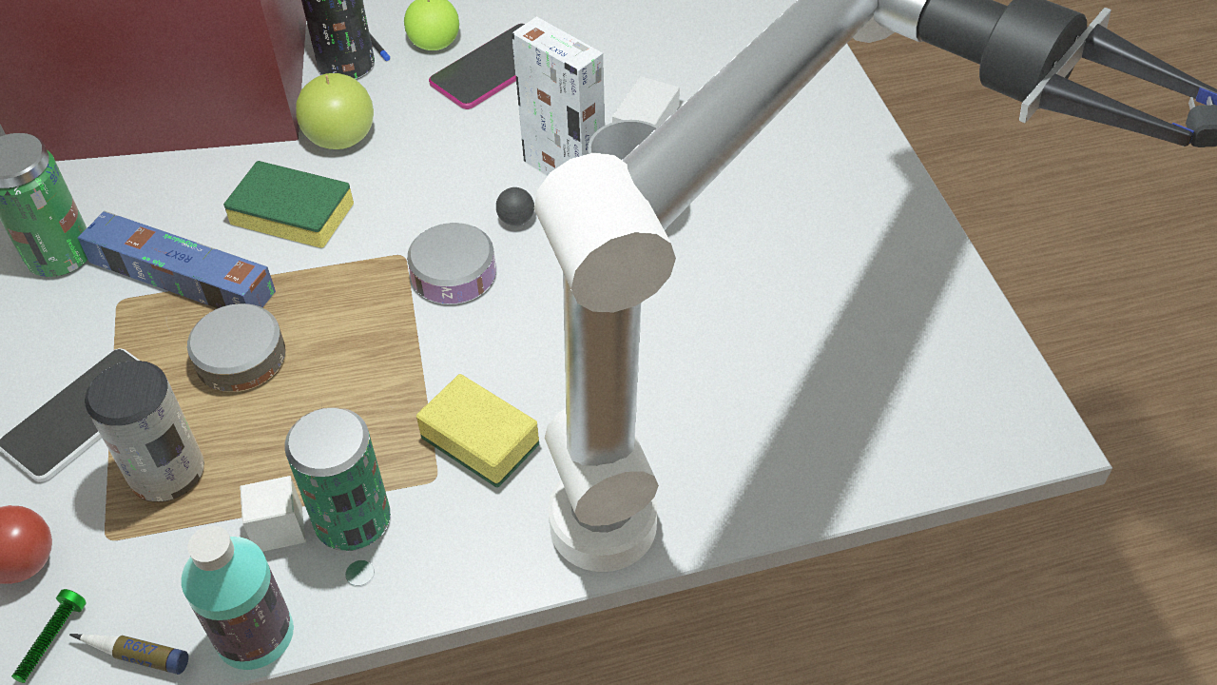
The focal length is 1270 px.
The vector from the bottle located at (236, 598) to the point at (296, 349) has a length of thirty-four centimetres.
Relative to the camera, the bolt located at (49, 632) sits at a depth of one hundred one centimetres.
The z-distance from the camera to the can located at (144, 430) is one hundred three centimetres.
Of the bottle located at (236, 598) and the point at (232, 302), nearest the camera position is the bottle located at (236, 598).
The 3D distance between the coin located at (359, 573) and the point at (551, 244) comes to forty centimetres.
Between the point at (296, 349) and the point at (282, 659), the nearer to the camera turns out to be the point at (282, 659).
